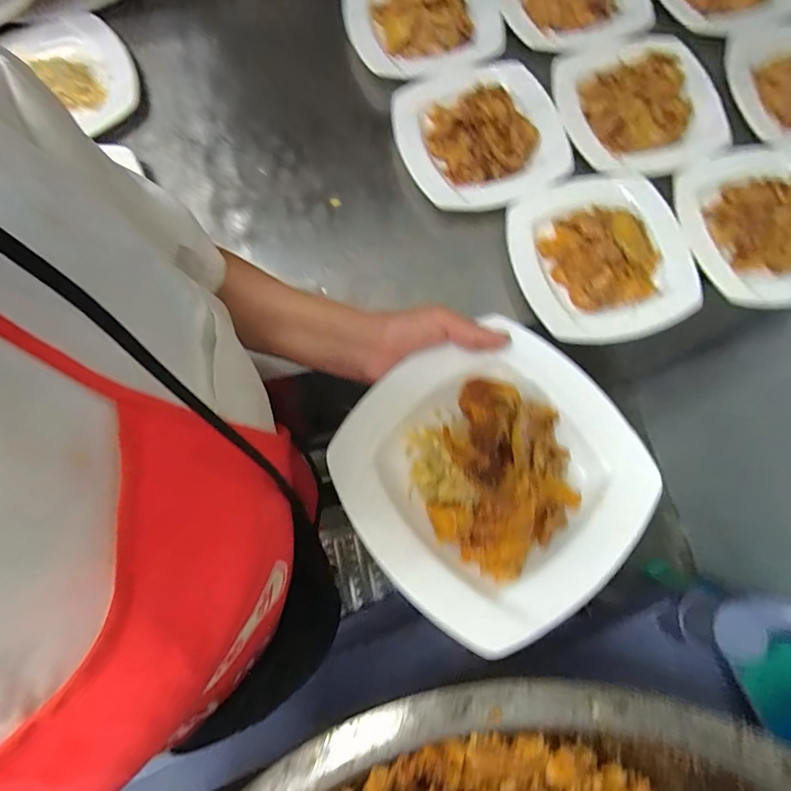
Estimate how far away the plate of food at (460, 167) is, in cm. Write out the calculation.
Opposite edges: (405, 167), (553, 105)
Actual size ≈ 19.8 cm
Apparent size = √((553 - 405)² + (167 - 105)²) = 160 px
Focal length ≈ 470 px
Depth = focal length · actual size / apparent size = 470 · 19.8 / 160 = 58.2 cm
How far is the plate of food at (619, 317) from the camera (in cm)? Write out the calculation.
Opposite edges: (574, 178), (634, 340)
Actual size ≈ 20.3 cm
Apparent size = √((634 - 574)² + (340 - 178)²) = 173 px
Depth = focal length · actual size / apparent size = 470 · 20.3 / 173 = 55.2 cm
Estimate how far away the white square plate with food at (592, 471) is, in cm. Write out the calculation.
Opposite edges: (392, 369), (593, 598)
Actual size ≈ 21.8 cm
Apparent size = √((593 - 392)² + (598 - 369)²) = 305 px
Depth = focal length · actual size / apparent size = 470 · 21.8 / 305 = 33.6 cm
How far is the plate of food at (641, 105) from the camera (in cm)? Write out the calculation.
Opposite edges: (565, 130), (712, 81)
Actual size ≈ 19.5 cm
Apparent size = √((712 - 565)² + (130 - 81)²) = 155 px
Depth = focal length · actual size / apparent size = 470 · 19.5 / 155 = 59.1 cm
